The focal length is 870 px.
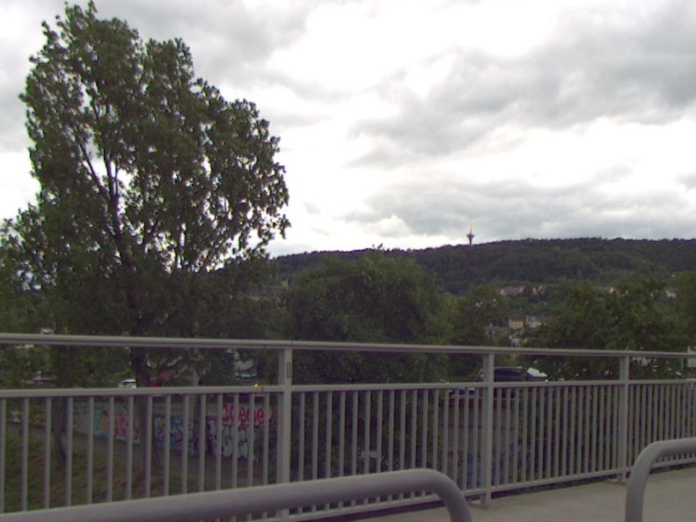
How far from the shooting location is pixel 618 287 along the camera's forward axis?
94.6 ft

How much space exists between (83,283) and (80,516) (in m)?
11.3

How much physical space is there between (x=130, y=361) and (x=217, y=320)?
5.22m

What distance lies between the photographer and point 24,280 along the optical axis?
59.1 meters

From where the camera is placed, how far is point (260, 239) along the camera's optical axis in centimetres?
5404

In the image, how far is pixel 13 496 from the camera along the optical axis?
47.9 metres

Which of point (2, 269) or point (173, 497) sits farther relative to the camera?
point (2, 269)

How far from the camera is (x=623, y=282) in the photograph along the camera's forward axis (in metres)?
30.5

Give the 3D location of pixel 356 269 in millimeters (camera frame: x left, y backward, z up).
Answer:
(-308, -36062, -351)

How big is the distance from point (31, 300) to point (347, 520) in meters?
29.0

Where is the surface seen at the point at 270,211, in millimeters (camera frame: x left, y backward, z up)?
(4787, -53782, 2846)

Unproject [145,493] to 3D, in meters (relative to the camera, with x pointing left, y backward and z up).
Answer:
(11.23, -46.87, -12.29)

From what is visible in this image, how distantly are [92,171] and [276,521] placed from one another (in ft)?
84.9

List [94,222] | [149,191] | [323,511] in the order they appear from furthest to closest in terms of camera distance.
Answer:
[149,191], [94,222], [323,511]

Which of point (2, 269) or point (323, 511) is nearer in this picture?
point (323, 511)

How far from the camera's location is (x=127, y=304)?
4377cm

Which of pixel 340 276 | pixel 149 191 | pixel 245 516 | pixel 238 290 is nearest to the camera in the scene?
pixel 245 516

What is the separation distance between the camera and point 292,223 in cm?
5201

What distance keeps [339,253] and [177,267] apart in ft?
31.3

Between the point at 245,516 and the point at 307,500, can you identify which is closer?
the point at 245,516

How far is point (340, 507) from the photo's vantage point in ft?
128

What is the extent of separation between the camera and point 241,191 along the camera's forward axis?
46.9 metres

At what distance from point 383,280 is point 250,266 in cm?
1424
